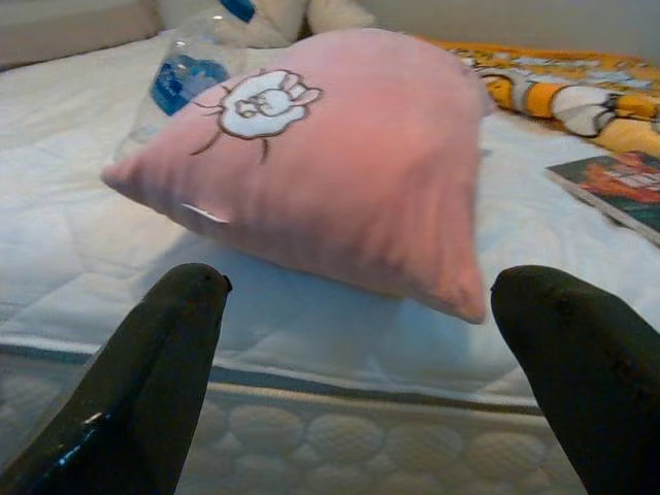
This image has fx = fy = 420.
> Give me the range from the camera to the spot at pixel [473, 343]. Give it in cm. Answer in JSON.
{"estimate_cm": 33.0}
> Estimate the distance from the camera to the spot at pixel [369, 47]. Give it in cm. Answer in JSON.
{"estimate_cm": 36.9}
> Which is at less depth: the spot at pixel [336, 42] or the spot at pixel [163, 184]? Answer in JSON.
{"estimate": "spot at pixel [163, 184]"}
